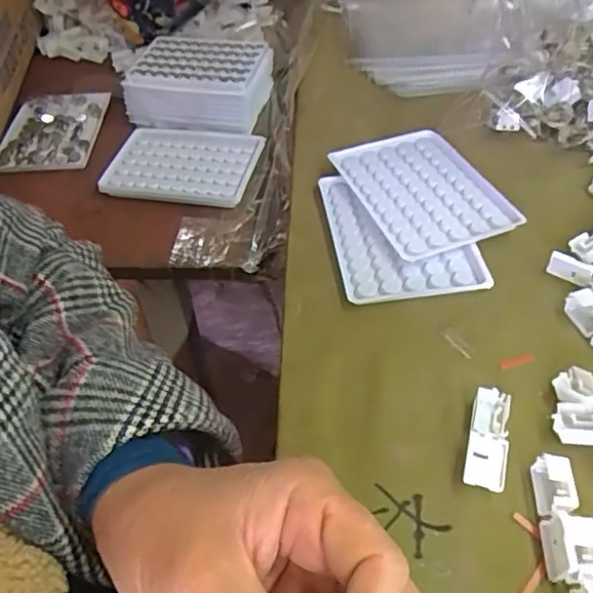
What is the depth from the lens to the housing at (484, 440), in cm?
31.6
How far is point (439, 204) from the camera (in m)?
0.443
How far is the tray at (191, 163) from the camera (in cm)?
56.0
